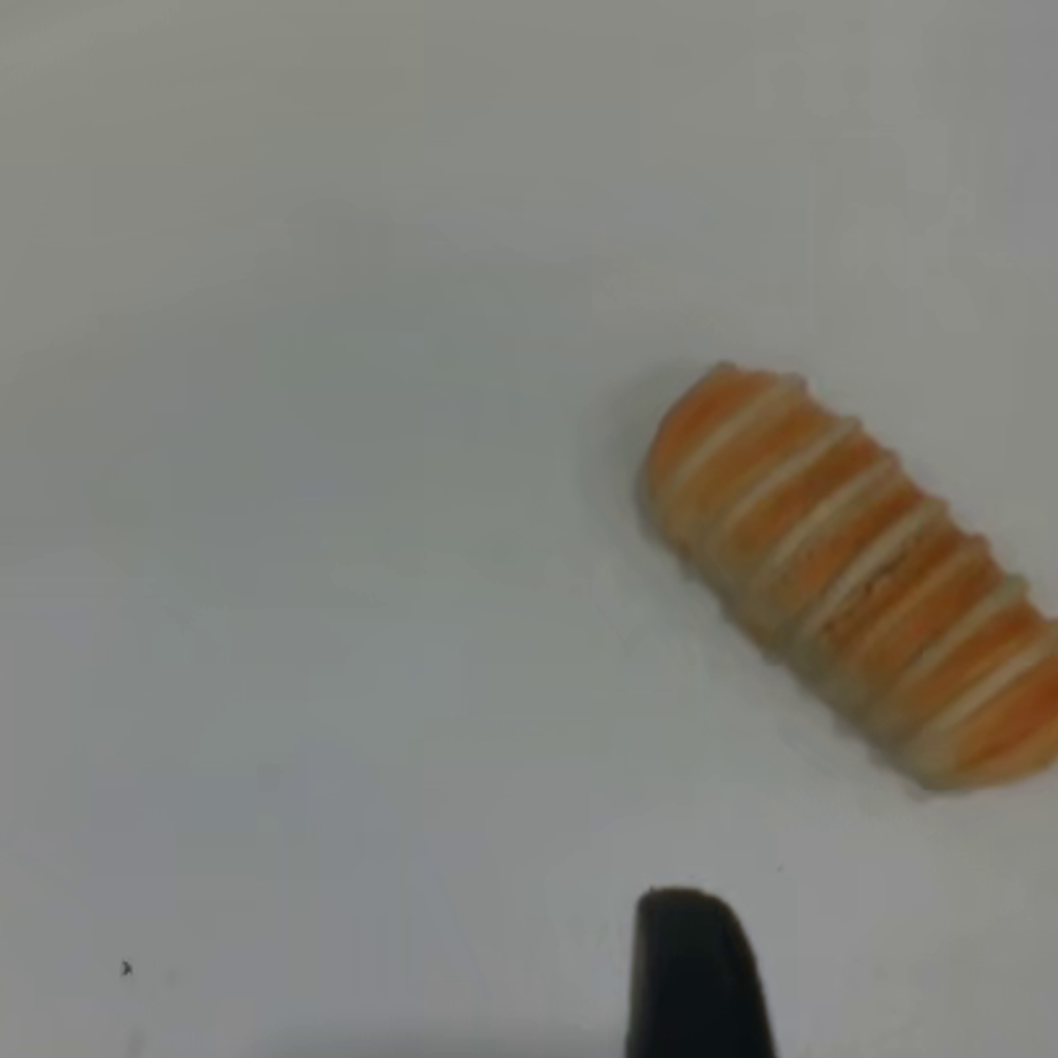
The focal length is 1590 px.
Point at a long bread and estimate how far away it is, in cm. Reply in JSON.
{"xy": [866, 575], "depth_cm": 44.7}
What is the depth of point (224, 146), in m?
0.547
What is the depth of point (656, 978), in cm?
11.1
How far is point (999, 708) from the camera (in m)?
0.433
